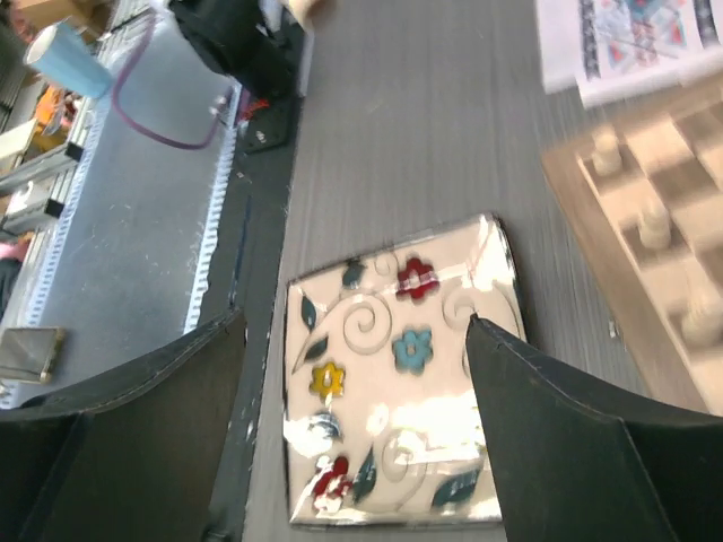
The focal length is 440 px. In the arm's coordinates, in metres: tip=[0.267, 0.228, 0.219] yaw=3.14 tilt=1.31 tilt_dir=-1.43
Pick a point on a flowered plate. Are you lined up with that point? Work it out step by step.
Flowered plate: pixel (382, 428)
Where the gripper would land, going straight down: (488, 396)
Offset right in the image ≈ -0.081 m
Offset up in the image ≈ -0.021 m
Image right, in the arm's axes = (cos(yaw), sin(yaw)) = (cos(3.14), sin(3.14)) = (-1.000, 0.002)
Image up, in the arm's axes = (-sin(yaw), cos(yaw)) = (-0.002, -1.000)
Move = offset right * image right + offset up * image up = -0.081 * (-1.000, 0.002) + (-0.021) * (-0.002, -1.000) = (0.081, 0.021) m
Target = tip + move = (0.267, 0.228) + (0.081, 0.021) = (0.348, 0.249) m
Length of the move = sqrt(0.081^2 + 0.021^2) = 0.084 m
Lined up (within 0.02 m)? 0.084 >= 0.02, so no
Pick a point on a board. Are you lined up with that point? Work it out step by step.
Board: pixel (671, 140)
Where the gripper would land, going straight down: (488, 396)
Offset right in the image ≈ 0.145 m
Offset up in the image ≈ 0.153 m
Image right, in the arm's axes = (cos(yaw), sin(yaw)) = (cos(3.14), sin(3.14)) = (-1.000, 0.002)
Image up, in the arm's axes = (-sin(yaw), cos(yaw)) = (-0.002, -1.000)
Move = offset right * image right + offset up * image up = 0.145 * (-1.000, 0.002) + 0.153 * (-0.002, -1.000) = (-0.145, -0.153) m
Target = tip + move = (0.267, 0.228) + (-0.145, -0.153) = (0.122, 0.075) m
Length of the move = sqrt((-0.145)^2 + (-0.153)^2) = 0.211 m
Lined up (within 0.02 m)? 0.211 >= 0.02, so no
